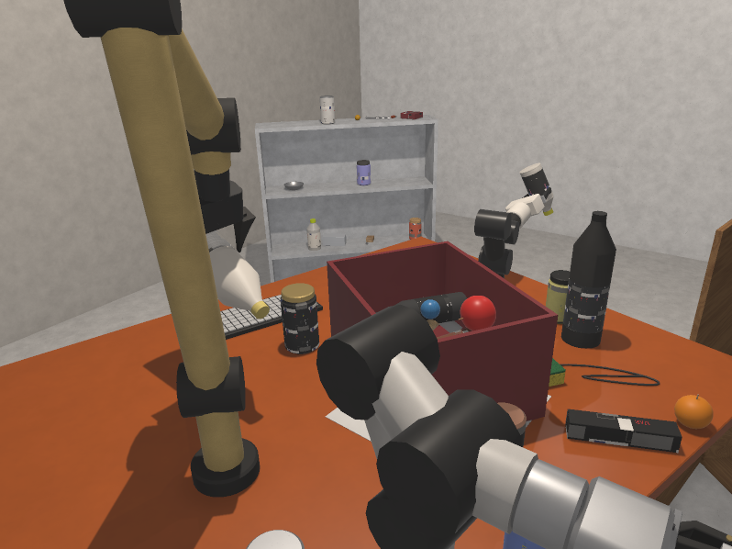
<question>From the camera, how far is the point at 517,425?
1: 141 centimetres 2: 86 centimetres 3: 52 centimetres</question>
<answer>2</answer>
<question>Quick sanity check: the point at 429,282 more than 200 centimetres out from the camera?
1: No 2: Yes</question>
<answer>1</answer>
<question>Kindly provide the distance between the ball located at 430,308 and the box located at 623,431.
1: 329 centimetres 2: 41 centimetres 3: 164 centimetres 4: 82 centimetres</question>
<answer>2</answer>
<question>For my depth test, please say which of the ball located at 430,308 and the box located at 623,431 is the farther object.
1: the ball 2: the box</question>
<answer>1</answer>
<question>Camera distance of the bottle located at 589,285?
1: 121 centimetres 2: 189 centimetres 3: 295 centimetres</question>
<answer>1</answer>
